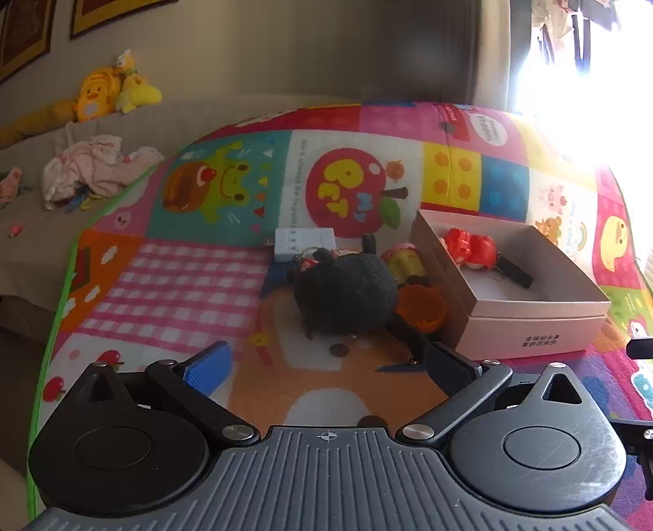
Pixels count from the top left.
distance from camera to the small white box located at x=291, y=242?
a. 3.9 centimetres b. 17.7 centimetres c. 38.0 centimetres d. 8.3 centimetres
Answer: c
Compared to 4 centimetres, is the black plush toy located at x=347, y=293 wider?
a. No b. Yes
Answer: b
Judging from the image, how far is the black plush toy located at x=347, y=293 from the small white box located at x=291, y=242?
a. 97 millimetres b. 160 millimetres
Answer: b
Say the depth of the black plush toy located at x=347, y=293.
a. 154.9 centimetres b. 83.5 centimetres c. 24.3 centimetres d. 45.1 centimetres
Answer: c
